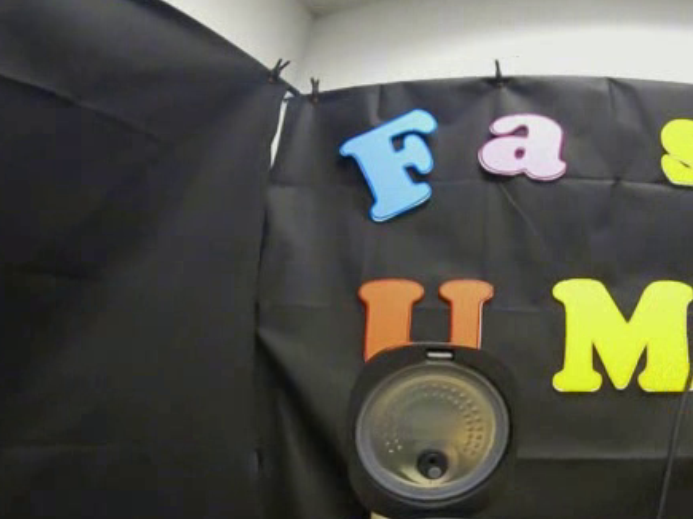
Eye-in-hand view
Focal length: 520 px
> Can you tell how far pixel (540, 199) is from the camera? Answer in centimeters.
122.6 centimeters.
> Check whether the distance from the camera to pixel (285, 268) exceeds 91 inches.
Nope.
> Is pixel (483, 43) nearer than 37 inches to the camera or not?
Nope.
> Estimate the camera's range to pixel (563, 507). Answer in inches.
36.1 inches.
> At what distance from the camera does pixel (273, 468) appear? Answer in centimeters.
116.7 centimeters.
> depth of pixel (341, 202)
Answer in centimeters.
139.5 centimeters.
